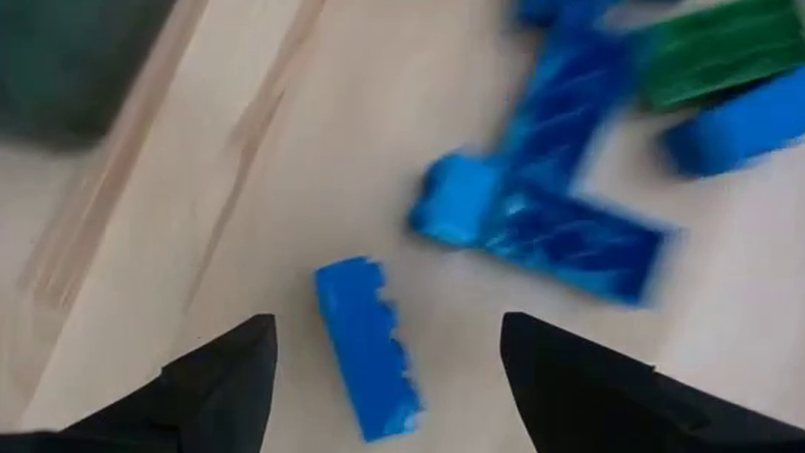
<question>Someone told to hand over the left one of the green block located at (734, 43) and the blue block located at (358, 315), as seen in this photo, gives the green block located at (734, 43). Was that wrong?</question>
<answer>Yes.</answer>
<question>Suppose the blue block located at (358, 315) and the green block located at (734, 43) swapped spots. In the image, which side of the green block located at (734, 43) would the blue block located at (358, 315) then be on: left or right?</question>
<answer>Right.</answer>
